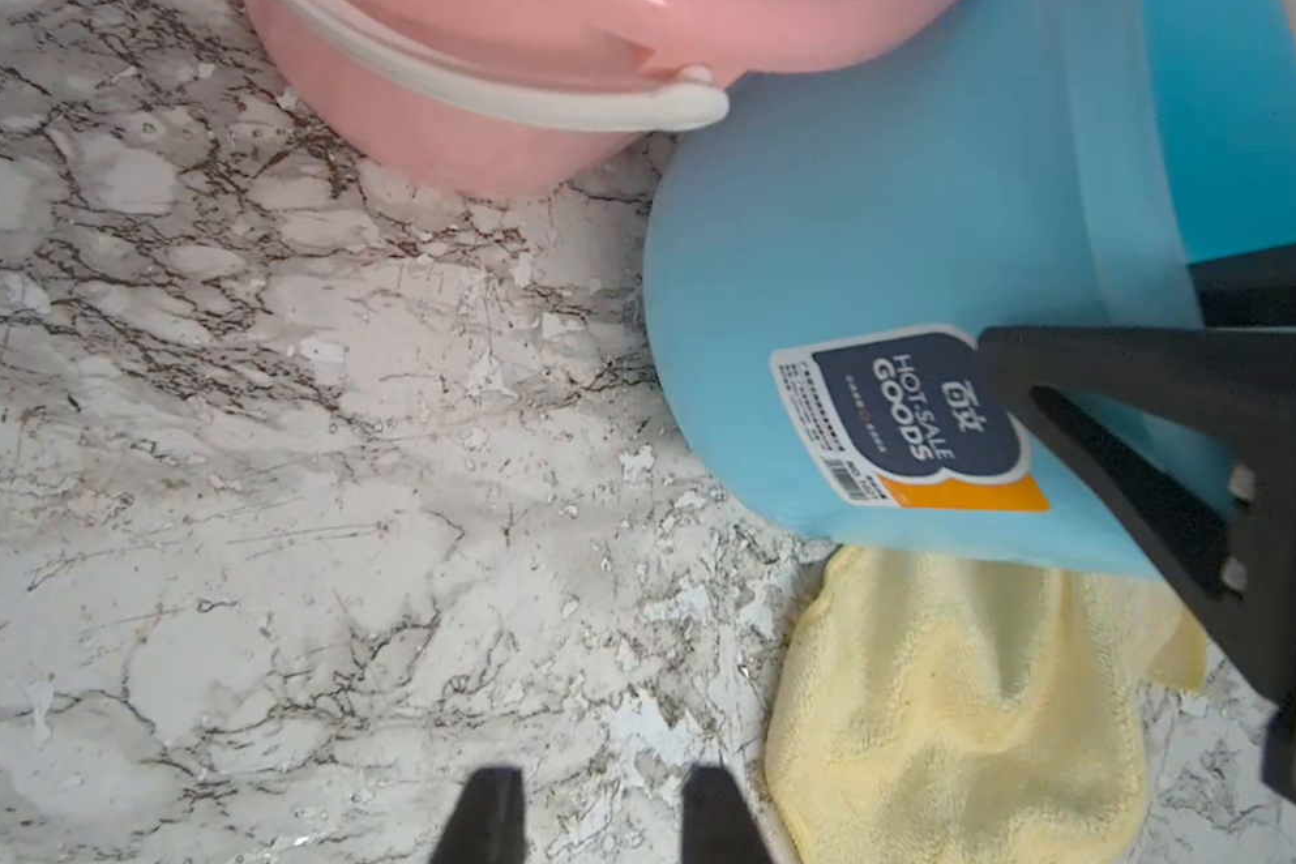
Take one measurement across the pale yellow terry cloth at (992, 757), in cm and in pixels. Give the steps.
True size ≈ 14.5 cm
Edges: (785, 668), (1141, 821)
Apparent size = sqrt((1141 - 785)^2 + (821 - 668)^2) = 387 px
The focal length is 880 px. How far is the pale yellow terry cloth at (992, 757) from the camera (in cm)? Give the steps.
Depth = focal length * true size / apparent size = 880 * 14.5 / 387 = 33.0 cm
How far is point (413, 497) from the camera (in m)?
0.306
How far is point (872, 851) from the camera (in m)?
0.336
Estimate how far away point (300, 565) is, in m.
0.286
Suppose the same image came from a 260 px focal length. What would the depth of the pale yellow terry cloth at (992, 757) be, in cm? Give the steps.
Depth = focal length * true size / apparent size = 260 * 14.5 / 387 = 9.7 cm
